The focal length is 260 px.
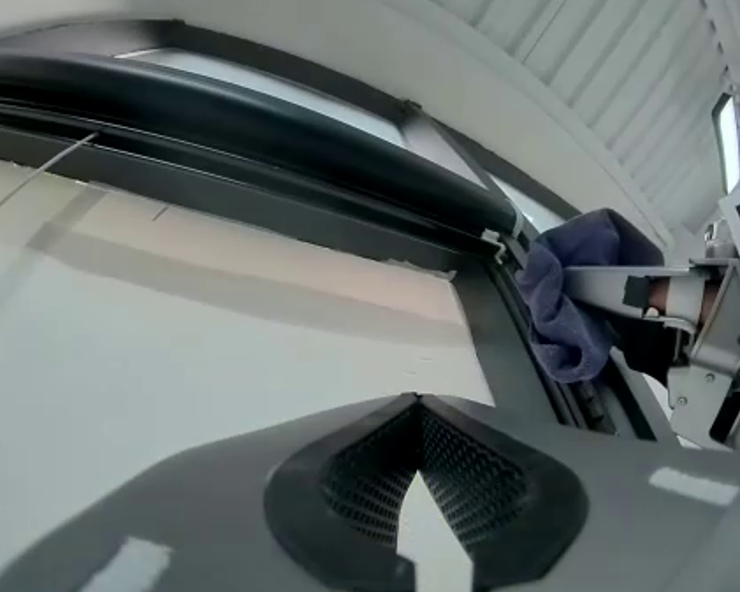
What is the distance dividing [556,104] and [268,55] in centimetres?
126.4

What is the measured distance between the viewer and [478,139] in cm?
97.3

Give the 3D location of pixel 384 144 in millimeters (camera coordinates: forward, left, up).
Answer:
(206, -9, 129)

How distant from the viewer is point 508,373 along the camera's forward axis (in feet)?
0.68

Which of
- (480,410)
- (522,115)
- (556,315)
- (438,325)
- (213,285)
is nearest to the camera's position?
(480,410)

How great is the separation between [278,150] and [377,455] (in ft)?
0.67

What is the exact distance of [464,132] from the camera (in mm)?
949

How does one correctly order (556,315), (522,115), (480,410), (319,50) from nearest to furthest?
(480,410)
(556,315)
(319,50)
(522,115)

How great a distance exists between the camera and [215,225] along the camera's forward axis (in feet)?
0.74

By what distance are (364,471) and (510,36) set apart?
1545 millimetres

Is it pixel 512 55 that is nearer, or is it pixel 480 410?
pixel 480 410

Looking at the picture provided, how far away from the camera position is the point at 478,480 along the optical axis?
0.07 meters

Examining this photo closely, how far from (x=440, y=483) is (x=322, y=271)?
0.640 ft

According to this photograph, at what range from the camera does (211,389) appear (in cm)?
14.7

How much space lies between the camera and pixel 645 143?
104.4cm

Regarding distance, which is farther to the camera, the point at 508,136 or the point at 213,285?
the point at 508,136

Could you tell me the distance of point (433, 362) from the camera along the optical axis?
0.22 m

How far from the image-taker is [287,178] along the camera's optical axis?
18.1 centimetres

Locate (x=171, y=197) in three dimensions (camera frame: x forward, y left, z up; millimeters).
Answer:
(204, 178, 82)

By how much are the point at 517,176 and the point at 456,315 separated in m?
1.18

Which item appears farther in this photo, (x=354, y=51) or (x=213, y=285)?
(x=354, y=51)

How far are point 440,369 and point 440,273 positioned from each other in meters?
0.12

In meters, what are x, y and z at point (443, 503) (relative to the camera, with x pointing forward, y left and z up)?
(0.085, -0.025, -0.079)
